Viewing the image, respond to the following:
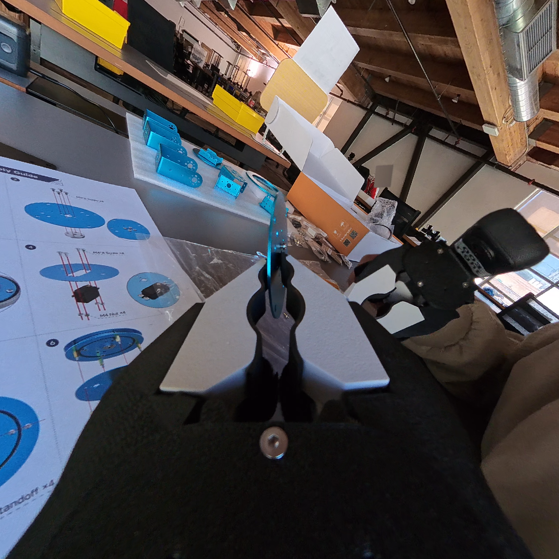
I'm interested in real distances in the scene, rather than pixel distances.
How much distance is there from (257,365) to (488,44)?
460.9 centimetres

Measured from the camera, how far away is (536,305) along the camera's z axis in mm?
1692

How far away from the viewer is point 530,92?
2.978m

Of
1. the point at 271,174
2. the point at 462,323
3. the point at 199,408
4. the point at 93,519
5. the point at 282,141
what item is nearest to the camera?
the point at 93,519

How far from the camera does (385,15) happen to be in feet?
13.833

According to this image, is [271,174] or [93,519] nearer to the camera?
[93,519]

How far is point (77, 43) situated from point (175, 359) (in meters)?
1.247

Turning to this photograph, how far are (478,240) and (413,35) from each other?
5.840 m

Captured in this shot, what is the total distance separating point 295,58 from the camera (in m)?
1.073

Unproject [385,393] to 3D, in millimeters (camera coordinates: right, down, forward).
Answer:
(29, 31, 64)

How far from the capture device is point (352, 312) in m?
0.090

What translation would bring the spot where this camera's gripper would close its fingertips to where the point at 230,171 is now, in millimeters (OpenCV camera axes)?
(-99, -202, 316)

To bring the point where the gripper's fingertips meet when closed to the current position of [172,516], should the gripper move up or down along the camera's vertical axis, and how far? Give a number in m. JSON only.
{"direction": "down", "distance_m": 0.055}

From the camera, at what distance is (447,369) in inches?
13.14

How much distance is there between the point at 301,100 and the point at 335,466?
60.27 inches

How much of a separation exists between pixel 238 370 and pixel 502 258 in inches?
7.89

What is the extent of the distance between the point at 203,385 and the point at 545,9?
411.6cm

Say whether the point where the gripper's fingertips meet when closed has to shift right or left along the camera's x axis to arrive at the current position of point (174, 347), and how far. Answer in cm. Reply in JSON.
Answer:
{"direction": "left", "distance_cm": 3.4}

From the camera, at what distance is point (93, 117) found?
14.70 inches

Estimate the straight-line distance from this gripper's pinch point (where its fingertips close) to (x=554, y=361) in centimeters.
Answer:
32.1

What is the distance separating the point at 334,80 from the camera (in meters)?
1.195

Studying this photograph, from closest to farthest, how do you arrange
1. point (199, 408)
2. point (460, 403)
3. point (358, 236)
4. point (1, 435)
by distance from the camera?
point (199, 408) → point (1, 435) → point (460, 403) → point (358, 236)

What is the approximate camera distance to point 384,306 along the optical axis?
0.879 ft

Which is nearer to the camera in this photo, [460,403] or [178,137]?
[460,403]

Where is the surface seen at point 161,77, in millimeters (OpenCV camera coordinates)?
(-524, -894, 1040)

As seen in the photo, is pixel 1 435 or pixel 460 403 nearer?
pixel 1 435

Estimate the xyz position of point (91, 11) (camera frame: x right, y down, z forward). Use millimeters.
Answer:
(-714, -1017, 891)
